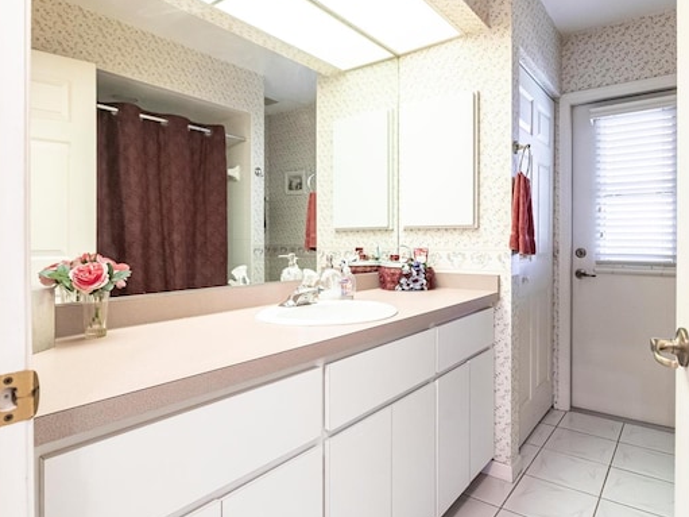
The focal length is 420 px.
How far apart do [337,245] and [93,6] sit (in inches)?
49.7

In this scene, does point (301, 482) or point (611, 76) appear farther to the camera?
point (611, 76)

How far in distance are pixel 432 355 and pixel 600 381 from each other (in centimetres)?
189

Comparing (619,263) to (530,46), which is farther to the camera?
(619,263)

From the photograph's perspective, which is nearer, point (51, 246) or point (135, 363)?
point (135, 363)

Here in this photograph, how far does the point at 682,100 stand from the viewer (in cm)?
73

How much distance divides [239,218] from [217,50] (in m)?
0.59

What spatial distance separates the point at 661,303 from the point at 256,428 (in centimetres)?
266

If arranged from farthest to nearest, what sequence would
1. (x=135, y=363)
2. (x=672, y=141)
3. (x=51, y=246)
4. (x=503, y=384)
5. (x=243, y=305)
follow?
(x=672, y=141) > (x=503, y=384) > (x=243, y=305) > (x=51, y=246) > (x=135, y=363)

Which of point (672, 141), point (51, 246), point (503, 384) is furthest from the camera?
point (672, 141)

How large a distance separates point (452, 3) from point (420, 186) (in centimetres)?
83

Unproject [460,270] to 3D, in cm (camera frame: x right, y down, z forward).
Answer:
(60, 6, 212)

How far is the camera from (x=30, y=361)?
46 centimetres

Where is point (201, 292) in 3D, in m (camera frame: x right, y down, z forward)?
(-0.47, 0.11, 1.41)

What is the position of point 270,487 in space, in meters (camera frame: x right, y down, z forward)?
(-0.16, 0.49, 0.89)

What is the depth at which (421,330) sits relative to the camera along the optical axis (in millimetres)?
1418

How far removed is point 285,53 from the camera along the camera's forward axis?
1826 millimetres

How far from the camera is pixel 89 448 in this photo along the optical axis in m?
0.63

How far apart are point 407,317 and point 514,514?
108cm

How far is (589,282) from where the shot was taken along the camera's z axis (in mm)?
2699

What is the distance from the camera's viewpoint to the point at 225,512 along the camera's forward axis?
31.6 inches

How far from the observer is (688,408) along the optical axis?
2.30 ft

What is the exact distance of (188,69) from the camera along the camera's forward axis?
1.40 m
